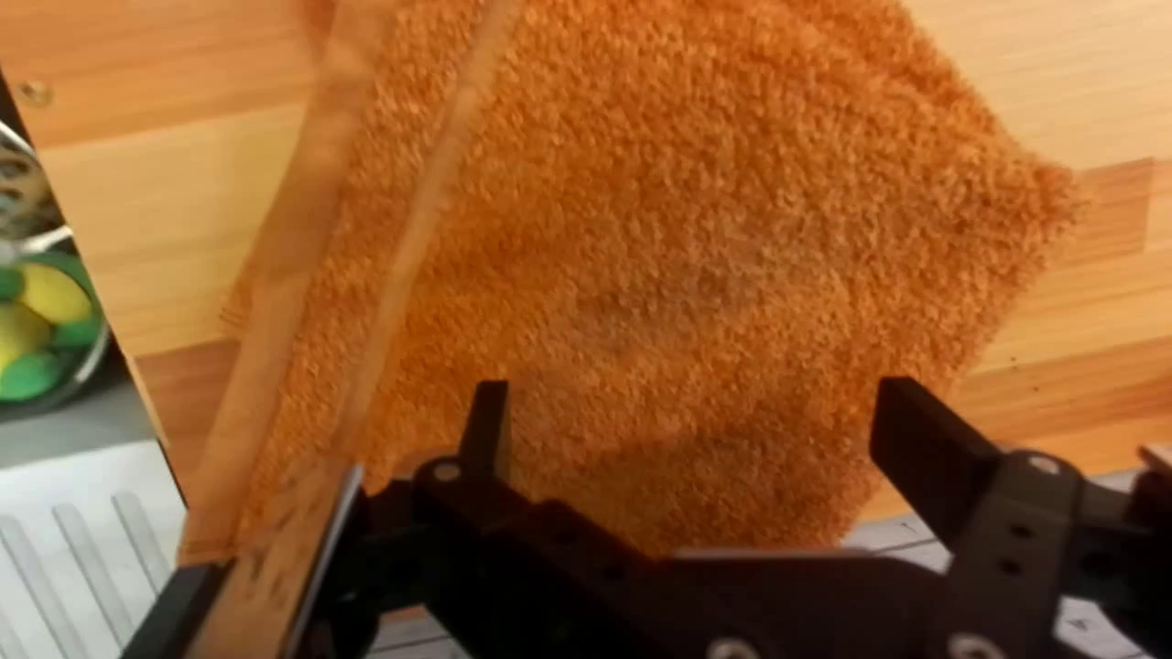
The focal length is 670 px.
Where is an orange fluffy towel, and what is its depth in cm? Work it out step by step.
Location: (701, 216)
Opposite edges: (311, 276), (1035, 276)
Apparent span = 1035 - 311 = 724 px
Physical span ≈ 19.3 cm
Distance = focal length * physical span / apparent span = 670 * 19.3 / 724 = 17.9 cm
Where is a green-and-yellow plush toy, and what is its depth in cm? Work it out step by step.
Location: (50, 314)
Opposite edges: (50, 252), (50, 388)
Apparent span = 388 - 252 = 136 px
Physical span ≈ 5.2 cm
Distance = focal length * physical span / apparent span = 670 * 5.2 / 136 = 25.6 cm
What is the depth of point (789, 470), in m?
0.21
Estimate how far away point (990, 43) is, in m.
0.19
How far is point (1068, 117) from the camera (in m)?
0.20
